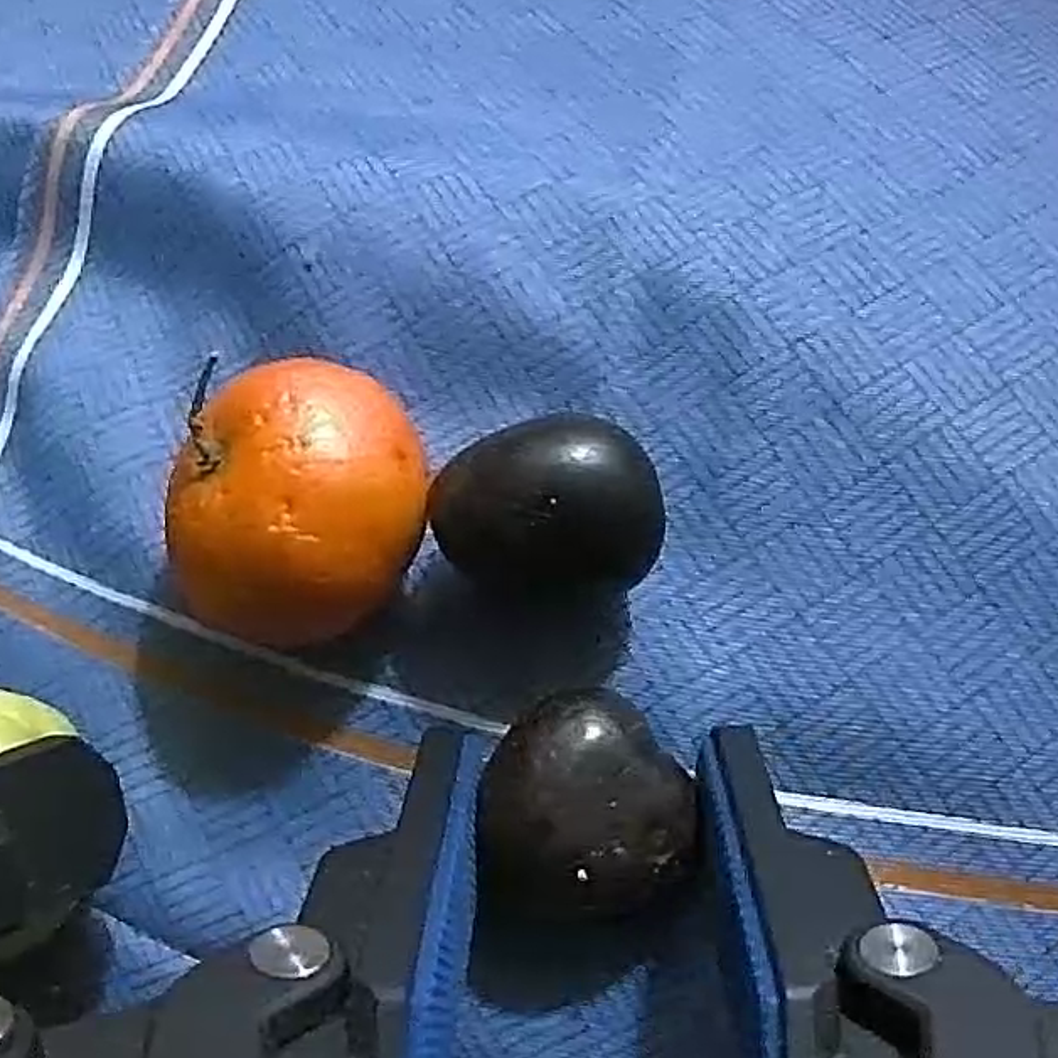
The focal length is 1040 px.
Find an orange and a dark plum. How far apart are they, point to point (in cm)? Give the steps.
Orange: at (297, 499), depth ≈ 12.0 cm
Dark plum: at (550, 504), depth ≈ 12.4 cm
Difference in the image plane ≈ 3.0 cm
Depth difference = 12.4 − 12.0 = 0.4 cm
Total distance = √(difference in the image plane² + depth difference²) = √(3.0² + 0.4²) = 3.0 cm
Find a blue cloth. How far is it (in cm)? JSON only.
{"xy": [752, 145], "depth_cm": 16.3}
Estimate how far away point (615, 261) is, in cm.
15.6
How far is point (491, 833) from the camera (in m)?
0.115
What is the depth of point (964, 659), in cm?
13.1
